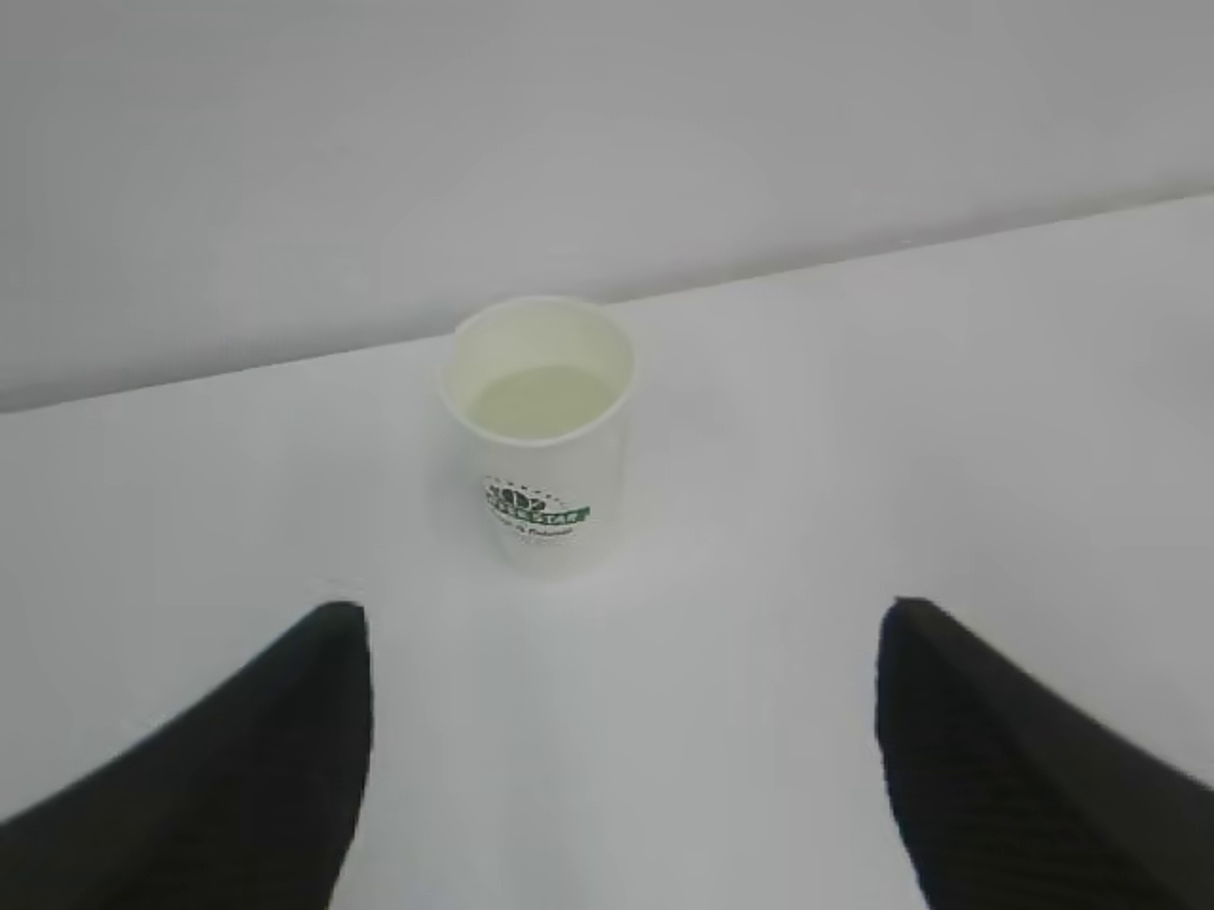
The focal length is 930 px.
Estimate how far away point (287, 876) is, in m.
0.09
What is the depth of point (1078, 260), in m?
0.59
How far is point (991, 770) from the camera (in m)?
0.09
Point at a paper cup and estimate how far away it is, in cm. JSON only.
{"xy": [537, 380], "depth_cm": 42.3}
